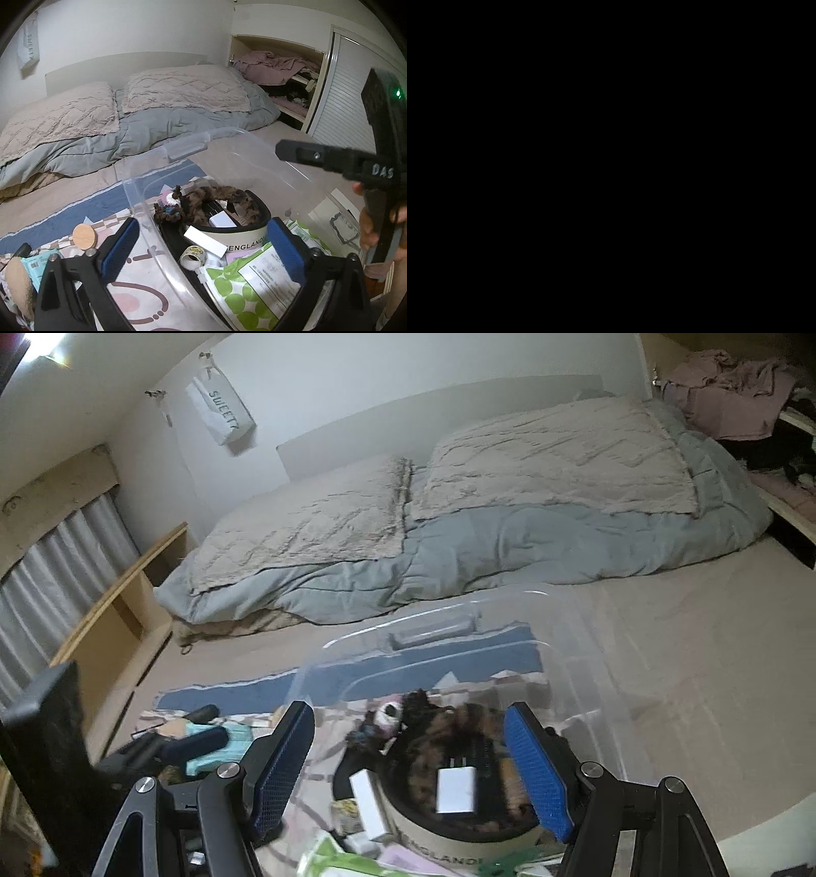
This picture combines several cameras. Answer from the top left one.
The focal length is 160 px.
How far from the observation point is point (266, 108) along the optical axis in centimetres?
84.1

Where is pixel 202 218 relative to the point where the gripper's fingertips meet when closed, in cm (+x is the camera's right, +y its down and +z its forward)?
(0.1, 4.7, 15.6)

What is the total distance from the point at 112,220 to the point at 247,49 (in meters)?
1.60

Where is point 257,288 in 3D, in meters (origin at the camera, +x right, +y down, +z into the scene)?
(0.057, 0.117, 0.122)

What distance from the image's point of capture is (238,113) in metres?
0.77

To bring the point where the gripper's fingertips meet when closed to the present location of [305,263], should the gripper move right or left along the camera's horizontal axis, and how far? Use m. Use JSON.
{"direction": "right", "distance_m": 0.052}

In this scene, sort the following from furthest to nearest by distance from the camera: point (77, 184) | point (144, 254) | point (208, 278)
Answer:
point (77, 184) → point (144, 254) → point (208, 278)

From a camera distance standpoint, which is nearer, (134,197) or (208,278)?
(208,278)

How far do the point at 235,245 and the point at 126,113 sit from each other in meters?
0.59

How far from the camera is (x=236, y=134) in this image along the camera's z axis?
317 millimetres

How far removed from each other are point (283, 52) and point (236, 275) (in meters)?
1.42

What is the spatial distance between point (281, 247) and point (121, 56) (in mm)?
1059

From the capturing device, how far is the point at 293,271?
0.06m

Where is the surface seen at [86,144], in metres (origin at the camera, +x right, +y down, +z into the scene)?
(-0.415, -0.109, 0.442)

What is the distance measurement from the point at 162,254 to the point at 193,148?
0.21 meters

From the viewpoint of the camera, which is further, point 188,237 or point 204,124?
point 204,124

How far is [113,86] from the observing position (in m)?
0.72

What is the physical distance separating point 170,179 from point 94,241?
0.29 m

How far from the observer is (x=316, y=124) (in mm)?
757

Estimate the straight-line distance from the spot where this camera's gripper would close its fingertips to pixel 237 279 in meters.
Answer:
0.09

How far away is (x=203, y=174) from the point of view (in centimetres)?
50.4

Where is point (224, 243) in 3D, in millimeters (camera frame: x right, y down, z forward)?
(34, 102, 216)

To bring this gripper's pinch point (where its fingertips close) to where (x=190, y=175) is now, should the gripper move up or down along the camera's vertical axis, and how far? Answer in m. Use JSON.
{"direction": "up", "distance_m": 0.032}

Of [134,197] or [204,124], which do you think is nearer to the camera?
[134,197]

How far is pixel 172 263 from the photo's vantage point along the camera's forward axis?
132 mm

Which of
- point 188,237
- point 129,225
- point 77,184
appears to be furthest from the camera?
point 77,184

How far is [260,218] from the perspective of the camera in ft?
0.92
